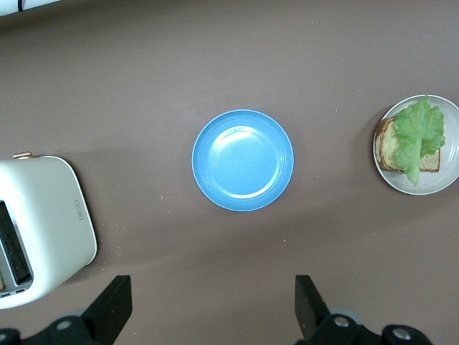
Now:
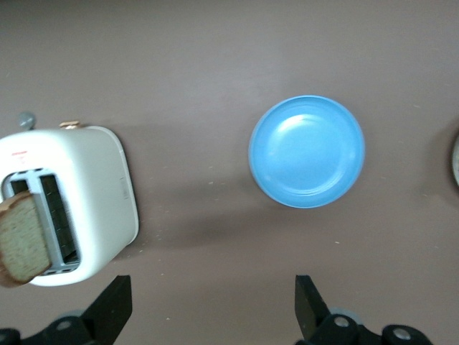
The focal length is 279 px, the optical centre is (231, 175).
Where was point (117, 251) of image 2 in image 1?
[74, 269]
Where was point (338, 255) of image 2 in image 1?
[287, 252]
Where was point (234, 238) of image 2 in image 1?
[189, 247]
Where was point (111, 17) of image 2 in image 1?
[55, 57]
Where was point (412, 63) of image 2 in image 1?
[326, 74]
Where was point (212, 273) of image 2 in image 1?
[173, 282]
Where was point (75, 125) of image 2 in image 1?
[27, 156]
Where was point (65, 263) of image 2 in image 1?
[19, 284]
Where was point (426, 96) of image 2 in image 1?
[342, 101]
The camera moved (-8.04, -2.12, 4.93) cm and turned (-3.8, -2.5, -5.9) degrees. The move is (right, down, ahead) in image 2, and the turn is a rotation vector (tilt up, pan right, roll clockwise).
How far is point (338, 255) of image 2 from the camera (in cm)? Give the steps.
Match in image 1: (287, 252)
Lens distortion: small
Corrected for the turn = (287, 252) rotated by (3.8, 2.5, 5.9) degrees = (291, 239)
Shift in x = 291 - 338 = -47 px
Pixels from centre = 291 - 231 = 60 px
Depth = (focal length * move right - pixels from centre * move ahead) / shift = (279 * (-8.04) - 60 * 4.93) / (-47) = (-2243.16 - 295.8) / (-47) = -2538.96 / (-47) = 54.0 cm
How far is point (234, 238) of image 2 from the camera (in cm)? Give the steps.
Match in image 1: (189, 247)
Lens distortion: small
Corrected for the turn = (189, 247) rotated by (3.8, 2.5, 5.9) degrees = (196, 223)
Shift in x = 196 - 234 = -38 px
Pixels from centre = 196 - 231 = -35 px
Depth = (focal length * move right - pixels from centre * move ahead) / shift = (279 * (-8.04) - (-35) * 4.93) / (-38) = (-2243.16 - (-172.55)) / (-38) = -2070.61 / (-38) = 54.5 cm
